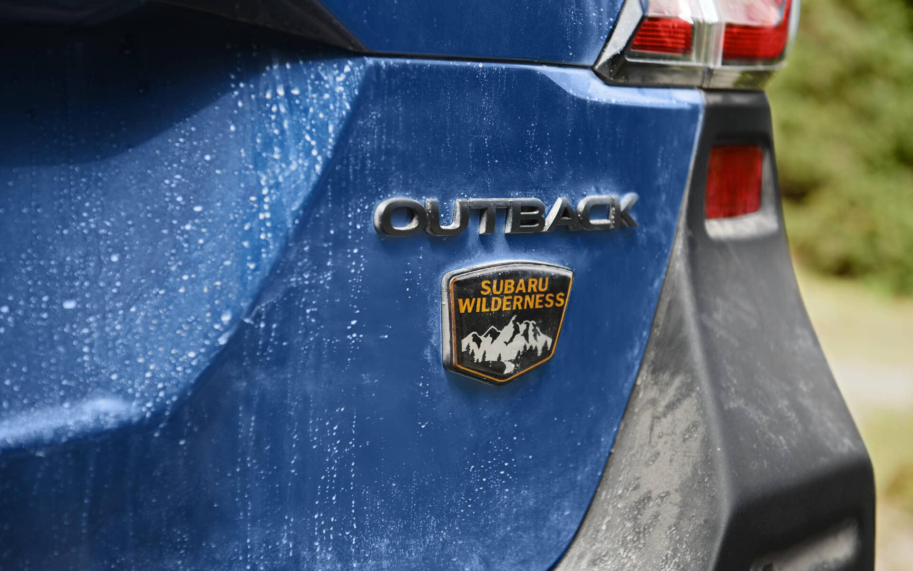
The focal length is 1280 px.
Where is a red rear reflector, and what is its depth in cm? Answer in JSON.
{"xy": [733, 181], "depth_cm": 88.7}
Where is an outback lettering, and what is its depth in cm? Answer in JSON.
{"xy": [513, 220], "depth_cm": 74.9}
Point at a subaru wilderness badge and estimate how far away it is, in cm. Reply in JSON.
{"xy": [502, 317], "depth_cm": 75.4}
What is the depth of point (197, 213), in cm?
67.7
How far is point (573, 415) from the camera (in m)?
0.804
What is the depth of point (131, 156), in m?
0.663
